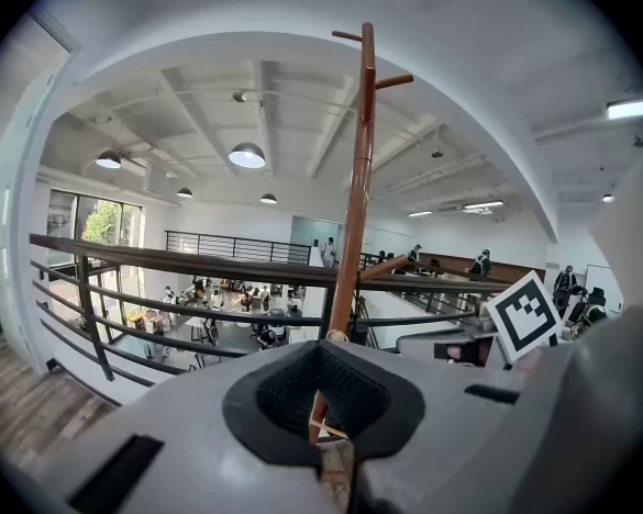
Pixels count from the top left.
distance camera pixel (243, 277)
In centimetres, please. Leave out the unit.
57.1
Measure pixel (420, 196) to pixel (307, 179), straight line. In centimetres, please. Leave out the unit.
429.3
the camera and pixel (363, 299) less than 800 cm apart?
yes
